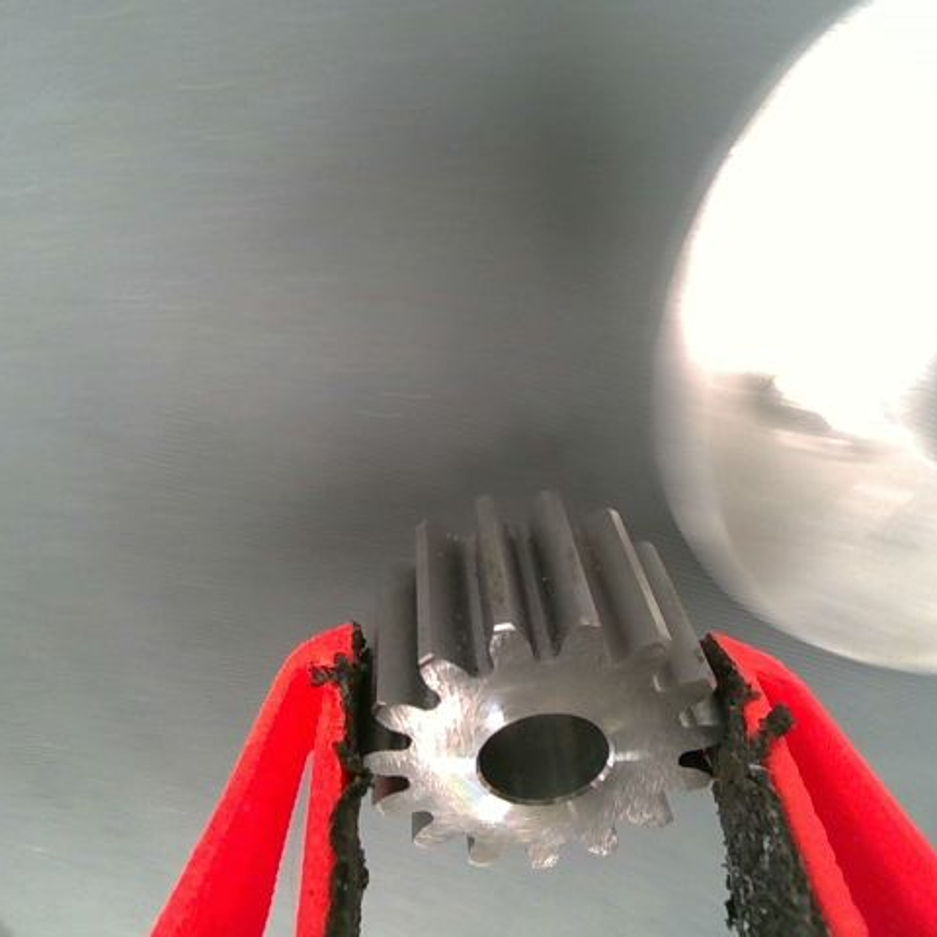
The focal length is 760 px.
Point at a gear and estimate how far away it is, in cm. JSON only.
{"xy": [545, 684], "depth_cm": 7.9}
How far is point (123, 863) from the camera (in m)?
0.18
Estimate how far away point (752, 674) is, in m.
0.08
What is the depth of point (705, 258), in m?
0.12
